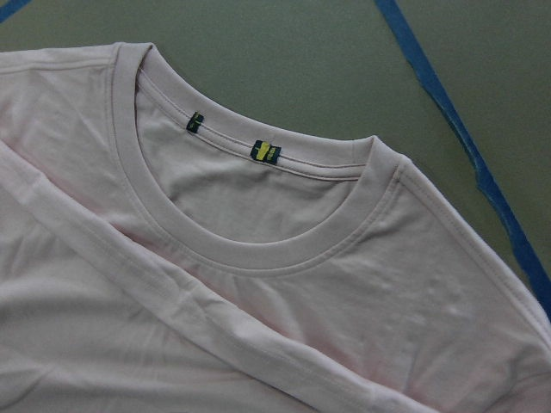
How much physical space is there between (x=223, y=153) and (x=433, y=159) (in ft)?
0.404

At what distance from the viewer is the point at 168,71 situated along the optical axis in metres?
0.252

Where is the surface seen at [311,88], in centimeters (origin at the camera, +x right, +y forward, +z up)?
(2.1, 23.6, 6.9)

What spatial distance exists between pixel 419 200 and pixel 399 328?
74 mm

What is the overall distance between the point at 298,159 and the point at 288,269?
66mm

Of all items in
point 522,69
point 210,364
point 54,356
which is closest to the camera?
point 522,69

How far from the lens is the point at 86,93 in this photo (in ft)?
0.862

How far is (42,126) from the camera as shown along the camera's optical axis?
0.269 metres

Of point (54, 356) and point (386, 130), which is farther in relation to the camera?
point (54, 356)

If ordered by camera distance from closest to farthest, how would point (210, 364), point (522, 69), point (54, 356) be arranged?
point (522, 69)
point (210, 364)
point (54, 356)

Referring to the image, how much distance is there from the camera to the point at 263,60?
0.241m

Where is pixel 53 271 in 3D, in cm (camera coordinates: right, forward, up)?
(-15.0, 26.8, -4.5)

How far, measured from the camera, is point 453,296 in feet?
0.729

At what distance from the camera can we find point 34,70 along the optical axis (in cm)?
27.0

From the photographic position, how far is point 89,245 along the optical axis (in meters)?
0.263

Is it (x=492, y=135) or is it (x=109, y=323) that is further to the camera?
(x=109, y=323)

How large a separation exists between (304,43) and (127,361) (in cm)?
22.9

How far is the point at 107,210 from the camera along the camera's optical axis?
10.25 inches

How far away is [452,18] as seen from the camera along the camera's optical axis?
22.2 cm

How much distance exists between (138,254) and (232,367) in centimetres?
9.3

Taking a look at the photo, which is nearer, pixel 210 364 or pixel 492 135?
pixel 492 135

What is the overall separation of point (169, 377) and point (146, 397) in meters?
0.021

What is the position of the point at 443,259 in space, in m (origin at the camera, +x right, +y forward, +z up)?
(0.094, 0.223, -0.030)
